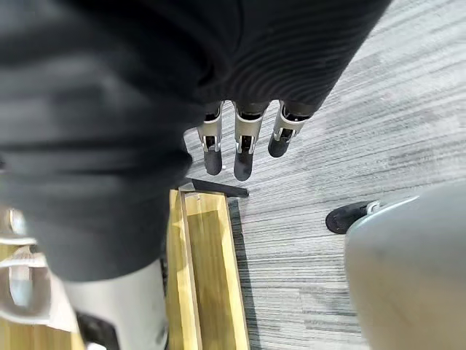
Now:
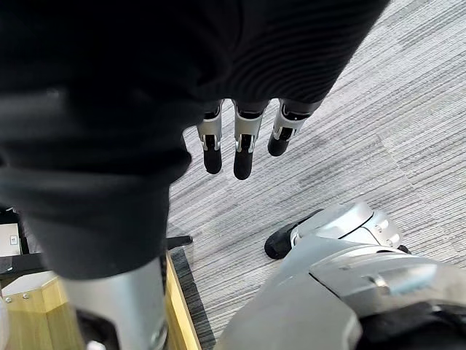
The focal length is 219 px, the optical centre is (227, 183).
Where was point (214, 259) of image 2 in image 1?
[267, 217]
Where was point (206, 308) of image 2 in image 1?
[248, 259]
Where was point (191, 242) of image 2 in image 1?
[247, 196]
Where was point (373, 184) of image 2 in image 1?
out of view
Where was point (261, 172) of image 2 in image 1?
[344, 140]
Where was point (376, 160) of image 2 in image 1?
out of view
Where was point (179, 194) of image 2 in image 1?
hidden
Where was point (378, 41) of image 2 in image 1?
out of view
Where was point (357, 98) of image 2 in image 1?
out of view
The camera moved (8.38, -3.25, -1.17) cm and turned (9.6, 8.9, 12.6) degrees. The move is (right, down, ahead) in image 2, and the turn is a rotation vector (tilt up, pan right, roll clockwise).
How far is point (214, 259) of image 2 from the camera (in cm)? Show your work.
Same point in image 1: (267, 217)
Lens distortion: small
Without the rotation = (267, 217) rotated by (-9.6, -8.9, -12.6) degrees = (244, 249)
Parallax in x = 244 - 214 = 30 px
Pixels from centre = 244 - 227 = 17 px
Depth = (focal length · move right - pixels from centre · move ahead) / parallax = (219 · 8.38 - 17 · (-1.17)) / 30 = (1835.22 - (-19.89)) / 30 = 1855.11 / 30 = 61.8 cm
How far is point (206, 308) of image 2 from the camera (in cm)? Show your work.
Same point in image 1: (248, 259)
Lens distortion: small
Without the rotation = (248, 259) rotated by (-9.6, -8.9, -12.6) degrees = (236, 299)
Parallax in x = 236 - 206 = 30 px
Pixels from centre = 236 - 227 = 9 px
Depth = (focal length · move right - pixels from centre · move ahead) / parallax = (219 · 8.38 - 9 · (-1.17)) / 30 = (1835.22 - (-10.53)) / 30 = 1845.75 / 30 = 61.5 cm
